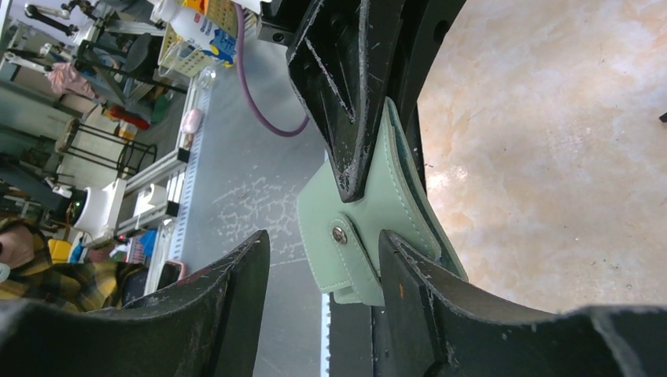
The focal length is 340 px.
viewer distance to point (648, 291) - 215 mm.
z offset point (22, 131) from point (83, 200) - 3945 mm.
point (22, 131) → point (530, 264) length - 6450 mm.
sensor-to-point (504, 16) distance - 343 mm.
point (362, 295) depth from viewpoint - 161 mm.
